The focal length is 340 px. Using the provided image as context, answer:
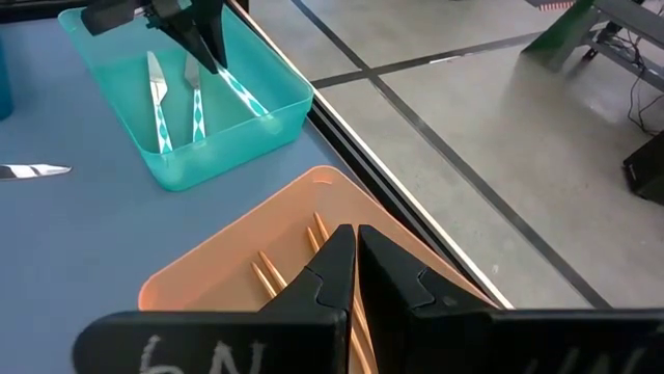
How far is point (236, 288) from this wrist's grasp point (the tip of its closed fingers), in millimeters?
220

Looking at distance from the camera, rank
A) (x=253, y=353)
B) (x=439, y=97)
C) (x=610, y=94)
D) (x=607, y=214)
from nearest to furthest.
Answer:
(x=253, y=353) → (x=607, y=214) → (x=439, y=97) → (x=610, y=94)

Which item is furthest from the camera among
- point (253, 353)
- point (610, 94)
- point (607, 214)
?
point (610, 94)

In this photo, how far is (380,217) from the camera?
296 mm

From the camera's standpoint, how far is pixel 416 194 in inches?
58.54

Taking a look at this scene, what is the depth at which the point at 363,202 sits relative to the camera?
30.3 cm

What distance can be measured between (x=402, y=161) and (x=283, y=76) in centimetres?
125.9

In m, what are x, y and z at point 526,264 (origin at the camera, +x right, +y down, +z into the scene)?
(0.798, 0.317, 1.366)

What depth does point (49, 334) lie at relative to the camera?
25.1 cm

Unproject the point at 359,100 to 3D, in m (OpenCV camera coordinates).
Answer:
(0.161, -0.462, 1.832)

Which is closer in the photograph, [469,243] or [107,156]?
[107,156]

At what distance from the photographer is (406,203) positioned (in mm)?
373

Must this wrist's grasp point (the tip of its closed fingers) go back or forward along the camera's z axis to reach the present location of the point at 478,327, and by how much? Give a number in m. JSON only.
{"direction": "back", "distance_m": 0.068}

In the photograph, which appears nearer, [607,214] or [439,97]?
[607,214]

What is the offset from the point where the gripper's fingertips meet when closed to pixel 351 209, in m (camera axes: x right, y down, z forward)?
(0.009, 0.003, 0.208)

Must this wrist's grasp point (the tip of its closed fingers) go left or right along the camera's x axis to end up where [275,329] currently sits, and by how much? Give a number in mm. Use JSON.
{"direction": "left", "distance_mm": 16}

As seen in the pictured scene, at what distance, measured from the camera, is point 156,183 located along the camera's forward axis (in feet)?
1.133

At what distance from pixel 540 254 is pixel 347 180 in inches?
56.50

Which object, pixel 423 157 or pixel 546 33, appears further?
pixel 546 33

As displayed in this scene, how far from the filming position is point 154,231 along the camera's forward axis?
0.315 meters

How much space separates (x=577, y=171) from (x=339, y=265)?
2151mm

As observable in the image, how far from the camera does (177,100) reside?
419 millimetres

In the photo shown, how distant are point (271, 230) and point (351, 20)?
2.391m

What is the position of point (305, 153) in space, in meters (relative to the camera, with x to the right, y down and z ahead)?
(-0.029, -0.039, 0.405)

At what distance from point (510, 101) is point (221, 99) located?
2.111 metres

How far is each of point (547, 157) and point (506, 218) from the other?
57.5 centimetres

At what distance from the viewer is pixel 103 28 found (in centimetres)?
29.4
